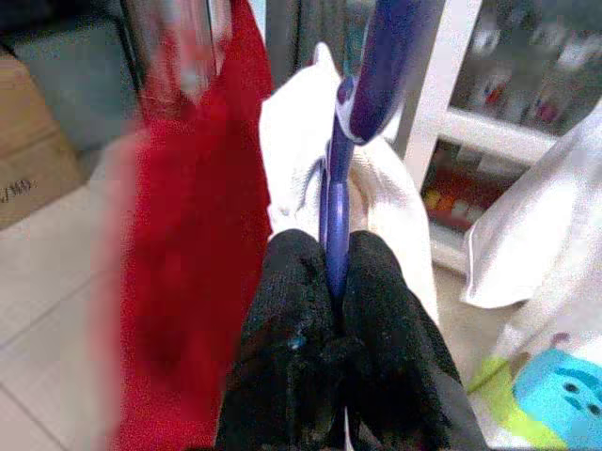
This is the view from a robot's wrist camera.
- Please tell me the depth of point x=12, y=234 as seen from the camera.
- 110.5 cm
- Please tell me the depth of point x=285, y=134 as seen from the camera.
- 12.1 cm
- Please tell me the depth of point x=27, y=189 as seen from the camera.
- 115.4 cm
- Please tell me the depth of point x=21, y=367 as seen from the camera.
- 85.3 cm
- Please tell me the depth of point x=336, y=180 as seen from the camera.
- 8.6 cm
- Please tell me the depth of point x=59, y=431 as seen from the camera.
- 77.1 cm
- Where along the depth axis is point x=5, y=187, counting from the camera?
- 110.0 cm
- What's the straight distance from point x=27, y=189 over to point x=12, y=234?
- 14.4 cm
